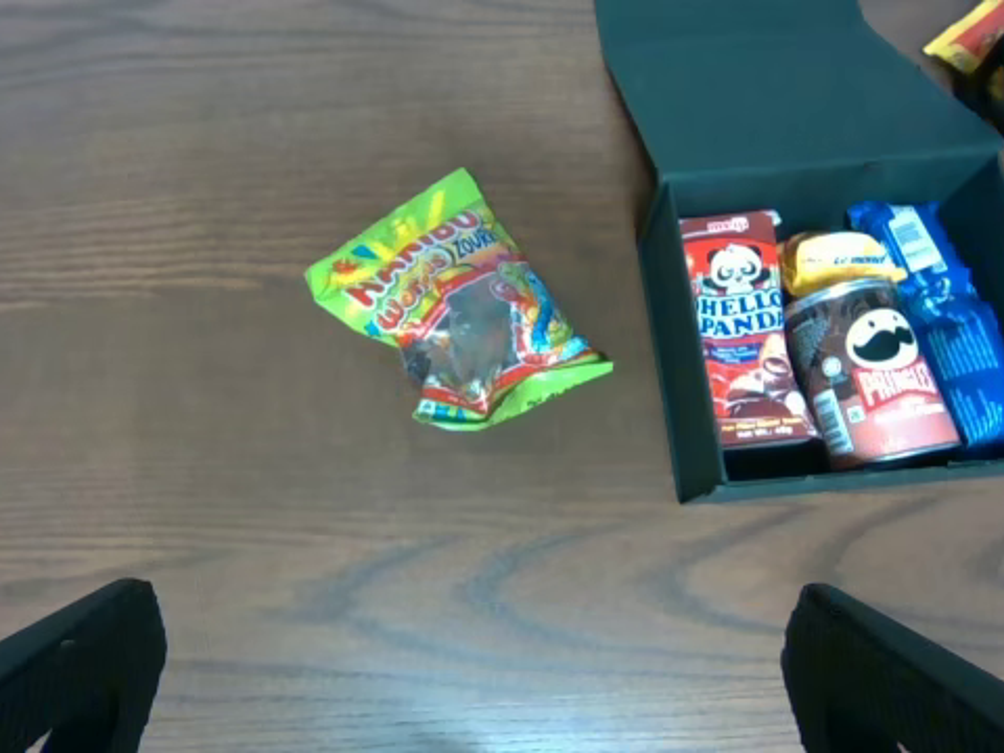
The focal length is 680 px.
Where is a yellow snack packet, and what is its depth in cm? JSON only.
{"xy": [827, 260], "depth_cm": 39.8}
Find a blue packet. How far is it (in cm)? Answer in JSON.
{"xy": [952, 321], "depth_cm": 39.0}
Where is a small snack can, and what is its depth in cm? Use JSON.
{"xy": [883, 417], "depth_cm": 36.0}
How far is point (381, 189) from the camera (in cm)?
49.6
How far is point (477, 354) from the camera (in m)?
0.414
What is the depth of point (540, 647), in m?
0.402
